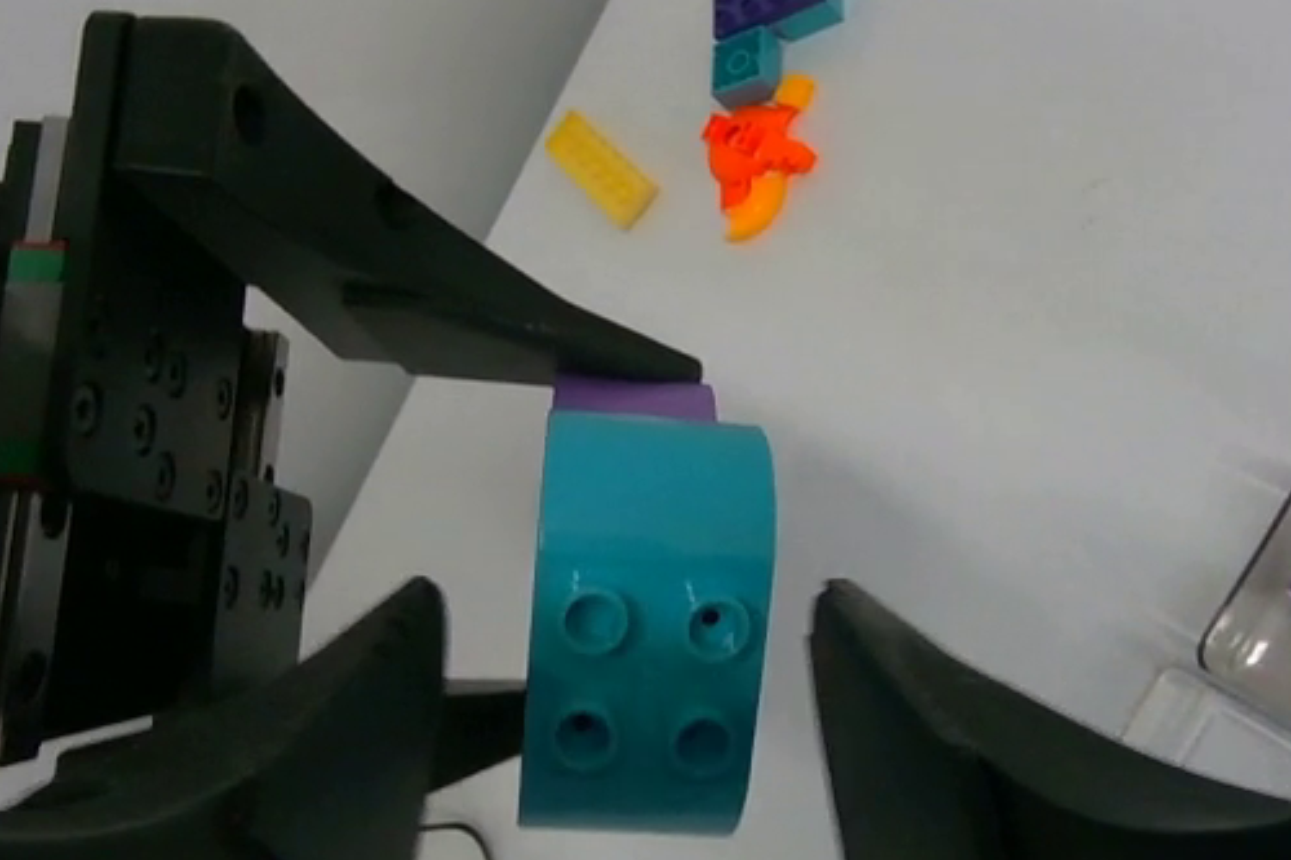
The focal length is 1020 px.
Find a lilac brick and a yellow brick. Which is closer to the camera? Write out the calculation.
Lilac brick: at (682, 399), depth ≈ 19.9 cm
Yellow brick: at (584, 153), depth ≈ 60.9 cm
Comparison: 19.9 < 60.9
Closer to the camera: lilac brick
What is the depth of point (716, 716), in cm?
13.3
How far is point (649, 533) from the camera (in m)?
0.134
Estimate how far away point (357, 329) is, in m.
0.183
